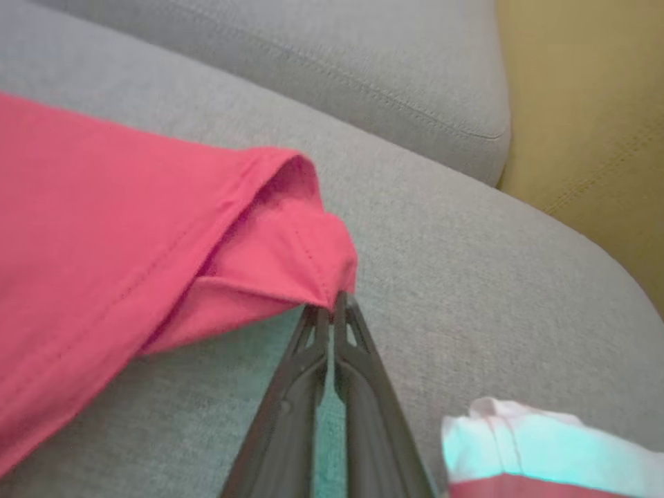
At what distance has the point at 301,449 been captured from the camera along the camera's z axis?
0.186ft

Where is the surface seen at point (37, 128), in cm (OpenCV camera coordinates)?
(-10.9, -4.5, 12.5)

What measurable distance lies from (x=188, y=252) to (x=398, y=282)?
8.9 cm

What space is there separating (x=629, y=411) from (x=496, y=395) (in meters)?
0.093

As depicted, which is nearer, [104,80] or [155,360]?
[155,360]

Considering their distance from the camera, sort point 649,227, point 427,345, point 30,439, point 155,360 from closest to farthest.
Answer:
point 30,439 < point 155,360 < point 427,345 < point 649,227

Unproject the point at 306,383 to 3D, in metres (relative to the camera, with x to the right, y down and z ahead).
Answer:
(-0.005, 0.028, 0.070)

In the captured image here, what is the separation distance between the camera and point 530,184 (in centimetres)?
38.0

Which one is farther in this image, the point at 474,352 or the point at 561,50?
the point at 561,50

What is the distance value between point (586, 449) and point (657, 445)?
138mm

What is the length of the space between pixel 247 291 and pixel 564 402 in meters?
0.150

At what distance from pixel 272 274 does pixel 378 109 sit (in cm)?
27.9

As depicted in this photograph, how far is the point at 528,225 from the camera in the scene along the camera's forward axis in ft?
0.783

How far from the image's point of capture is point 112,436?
0.085 m

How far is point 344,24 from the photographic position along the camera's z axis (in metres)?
0.343

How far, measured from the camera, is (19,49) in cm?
16.2

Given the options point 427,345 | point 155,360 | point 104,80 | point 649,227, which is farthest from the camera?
point 649,227

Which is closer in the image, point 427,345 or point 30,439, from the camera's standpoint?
point 30,439

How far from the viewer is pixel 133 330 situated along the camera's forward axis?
0.285 ft

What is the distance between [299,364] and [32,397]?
63mm

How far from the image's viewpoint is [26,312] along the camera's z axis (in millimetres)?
85

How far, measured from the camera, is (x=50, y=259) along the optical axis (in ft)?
0.316

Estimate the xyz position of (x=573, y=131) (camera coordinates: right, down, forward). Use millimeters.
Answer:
(238, -116, 342)
